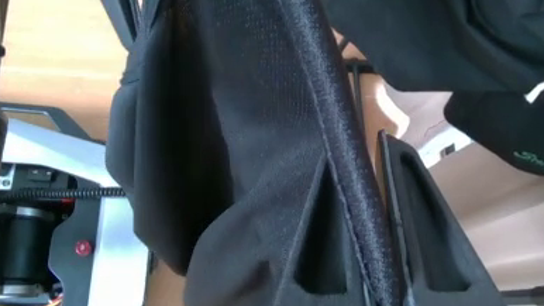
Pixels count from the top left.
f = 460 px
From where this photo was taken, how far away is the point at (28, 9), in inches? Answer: It's about 52.0 in away.
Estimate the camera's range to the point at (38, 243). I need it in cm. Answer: Looks like 97.5 cm.
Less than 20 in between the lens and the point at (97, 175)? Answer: No.
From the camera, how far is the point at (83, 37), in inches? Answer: 52.1 in or so.
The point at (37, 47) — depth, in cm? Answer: Maybe 129.3 cm.
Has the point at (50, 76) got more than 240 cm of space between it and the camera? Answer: No.
